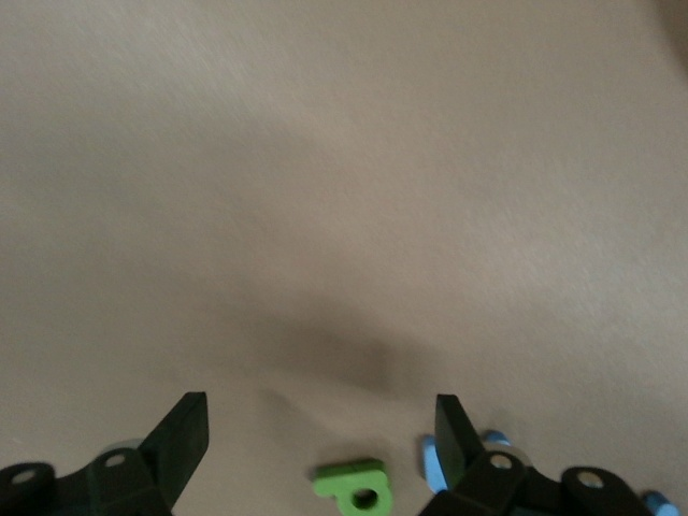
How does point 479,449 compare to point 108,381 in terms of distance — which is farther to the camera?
point 108,381

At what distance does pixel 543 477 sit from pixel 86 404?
0.183 meters

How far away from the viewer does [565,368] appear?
17.3 cm

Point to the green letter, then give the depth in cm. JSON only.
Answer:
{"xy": [356, 486], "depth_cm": 17.6}

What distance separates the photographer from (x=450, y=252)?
167mm

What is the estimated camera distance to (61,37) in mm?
162

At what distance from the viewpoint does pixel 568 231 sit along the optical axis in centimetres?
16.5

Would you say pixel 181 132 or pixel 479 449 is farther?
pixel 181 132

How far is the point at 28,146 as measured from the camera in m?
0.168

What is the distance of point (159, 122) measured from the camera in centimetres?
16.5

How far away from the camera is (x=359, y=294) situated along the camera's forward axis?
17.1cm

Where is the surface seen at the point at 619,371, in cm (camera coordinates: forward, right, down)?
(17.2, 11.4, 4.5)

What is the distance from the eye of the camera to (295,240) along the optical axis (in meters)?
0.169

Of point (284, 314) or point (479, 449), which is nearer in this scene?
point (479, 449)

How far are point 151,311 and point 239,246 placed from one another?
0.156 ft

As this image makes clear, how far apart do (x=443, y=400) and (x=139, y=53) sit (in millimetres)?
174

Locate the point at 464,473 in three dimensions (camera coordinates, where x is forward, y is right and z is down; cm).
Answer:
(11.0, 3.1, 5.6)

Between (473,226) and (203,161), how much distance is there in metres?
0.111
